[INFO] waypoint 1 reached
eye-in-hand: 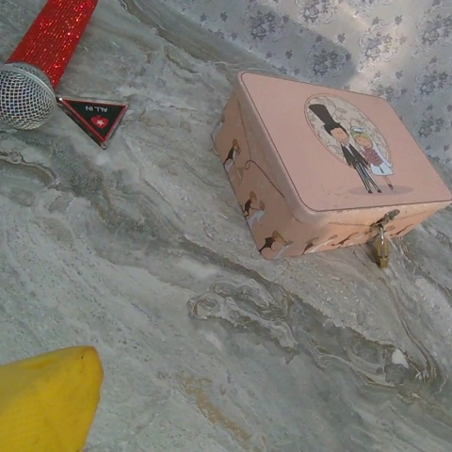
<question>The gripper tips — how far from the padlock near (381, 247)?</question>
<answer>353 mm</answer>
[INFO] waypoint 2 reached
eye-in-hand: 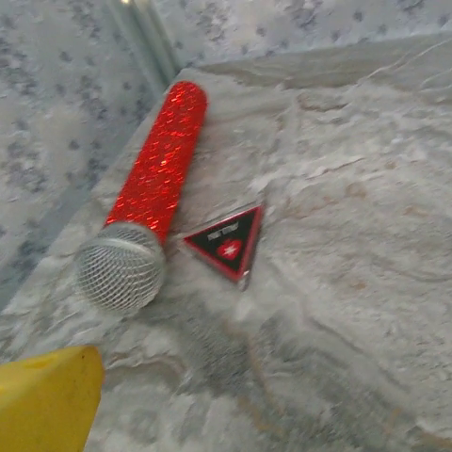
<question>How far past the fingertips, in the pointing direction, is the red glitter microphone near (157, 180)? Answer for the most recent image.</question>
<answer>177 mm</answer>
